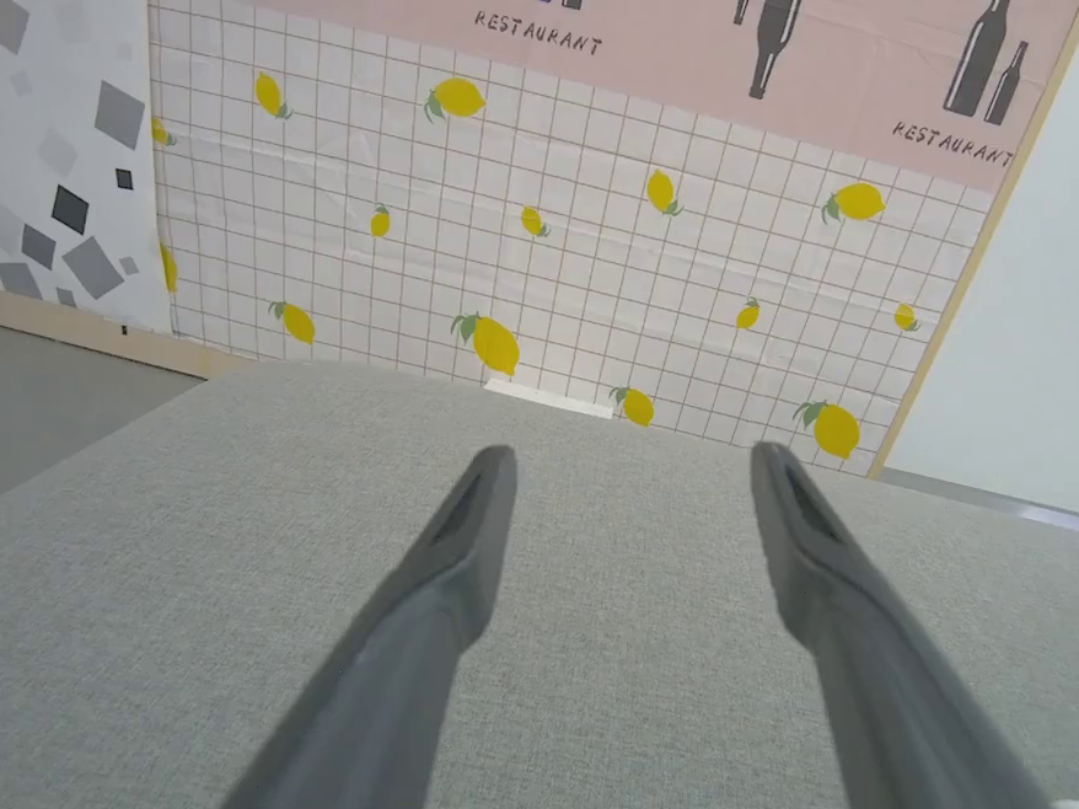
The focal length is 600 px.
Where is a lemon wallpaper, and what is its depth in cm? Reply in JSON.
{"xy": [449, 217], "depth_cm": 93.0}
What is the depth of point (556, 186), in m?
0.893
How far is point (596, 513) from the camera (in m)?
0.366
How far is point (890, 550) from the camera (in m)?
0.396
